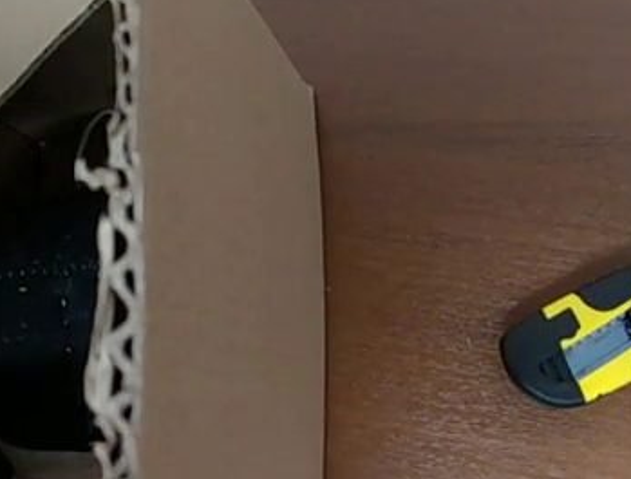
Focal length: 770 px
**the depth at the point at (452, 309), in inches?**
11.2 in.

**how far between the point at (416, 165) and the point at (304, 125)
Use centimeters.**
4.9 cm.

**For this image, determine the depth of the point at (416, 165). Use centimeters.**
29.8 cm.

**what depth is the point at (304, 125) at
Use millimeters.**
282 mm.

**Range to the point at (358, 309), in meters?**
0.292 m.

